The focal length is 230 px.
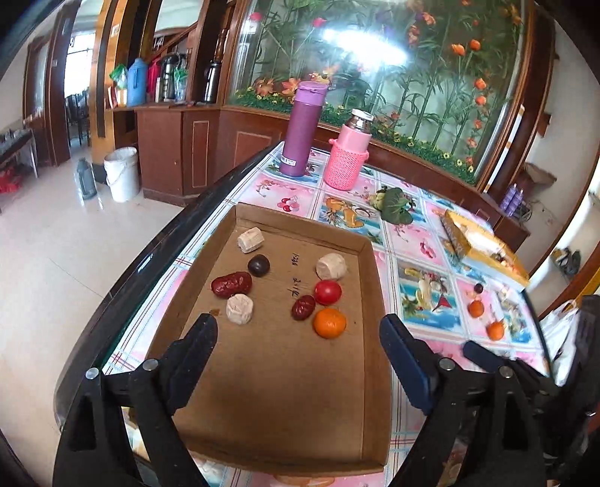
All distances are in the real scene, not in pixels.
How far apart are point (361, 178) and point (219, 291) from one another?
49.8cm

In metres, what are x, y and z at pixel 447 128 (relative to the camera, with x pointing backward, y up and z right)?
(-1.101, 0.801, 0.960)

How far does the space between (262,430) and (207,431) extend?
0.157 feet

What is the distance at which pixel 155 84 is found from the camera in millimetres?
1079

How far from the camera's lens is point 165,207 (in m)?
1.483

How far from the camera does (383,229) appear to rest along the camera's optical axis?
0.436 meters

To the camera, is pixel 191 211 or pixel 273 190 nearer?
pixel 191 211

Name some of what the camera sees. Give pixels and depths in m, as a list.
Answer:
- date (303, 307): 0.237 m
- orange (329, 323): 0.224 m
- tray (369, 375): 0.204 m

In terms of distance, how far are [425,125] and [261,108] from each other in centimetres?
103.1

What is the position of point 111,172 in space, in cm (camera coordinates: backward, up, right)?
(-122.9, 60.3, -141.1)

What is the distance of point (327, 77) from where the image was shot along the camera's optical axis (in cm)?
102.8

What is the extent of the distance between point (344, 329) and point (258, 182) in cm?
34.3

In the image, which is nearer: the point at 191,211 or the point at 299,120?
the point at 191,211

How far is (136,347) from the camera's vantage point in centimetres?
17.4

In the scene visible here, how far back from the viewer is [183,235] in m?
0.301

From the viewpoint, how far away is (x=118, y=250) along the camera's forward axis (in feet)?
3.643

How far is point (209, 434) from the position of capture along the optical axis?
0.138 m

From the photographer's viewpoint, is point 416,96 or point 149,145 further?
point 149,145
